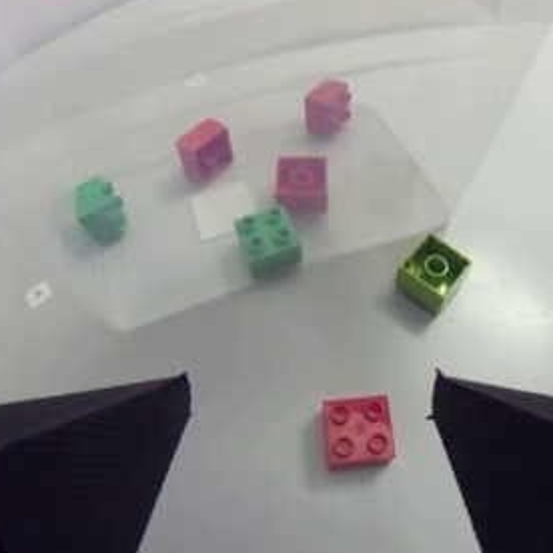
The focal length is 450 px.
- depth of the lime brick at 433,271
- Close to 10.0 in.
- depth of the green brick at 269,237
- Close to 9.1 in.
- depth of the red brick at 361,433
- Close to 7.9 in.
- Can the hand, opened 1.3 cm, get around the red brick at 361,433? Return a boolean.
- False
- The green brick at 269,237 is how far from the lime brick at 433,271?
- approx 3.8 in
